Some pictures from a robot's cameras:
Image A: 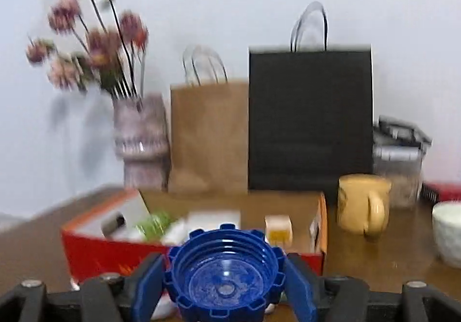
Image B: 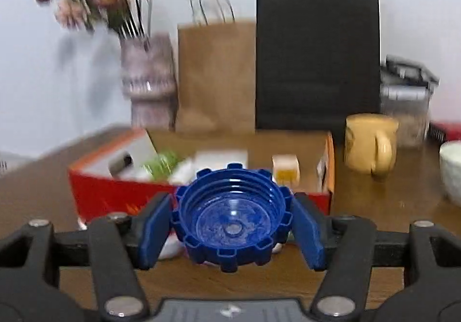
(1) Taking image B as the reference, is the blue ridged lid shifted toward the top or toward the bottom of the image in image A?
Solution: toward the bottom
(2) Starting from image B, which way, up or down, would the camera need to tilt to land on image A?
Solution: up
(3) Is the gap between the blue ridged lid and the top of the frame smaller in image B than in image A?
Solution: yes
